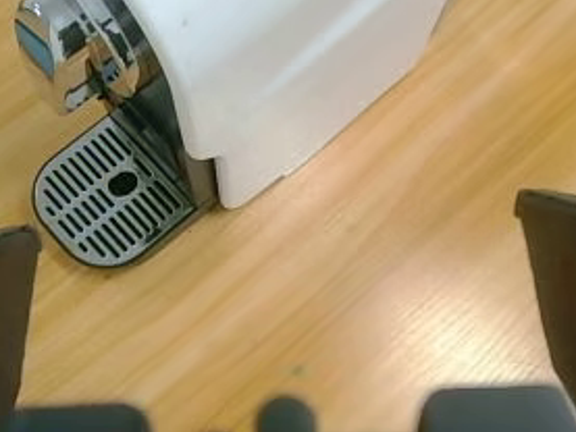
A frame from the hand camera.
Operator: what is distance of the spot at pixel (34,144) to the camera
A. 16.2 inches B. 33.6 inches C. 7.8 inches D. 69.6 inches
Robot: A. 16.2 inches
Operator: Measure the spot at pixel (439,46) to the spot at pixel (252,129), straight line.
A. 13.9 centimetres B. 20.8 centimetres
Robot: B. 20.8 centimetres
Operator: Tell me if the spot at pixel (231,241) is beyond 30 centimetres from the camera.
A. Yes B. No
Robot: A. Yes
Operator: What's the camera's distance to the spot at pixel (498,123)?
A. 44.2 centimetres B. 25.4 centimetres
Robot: A. 44.2 centimetres
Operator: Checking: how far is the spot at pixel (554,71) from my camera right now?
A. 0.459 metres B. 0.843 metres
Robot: A. 0.459 metres
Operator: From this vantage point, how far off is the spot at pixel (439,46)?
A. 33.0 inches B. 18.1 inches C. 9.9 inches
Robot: B. 18.1 inches
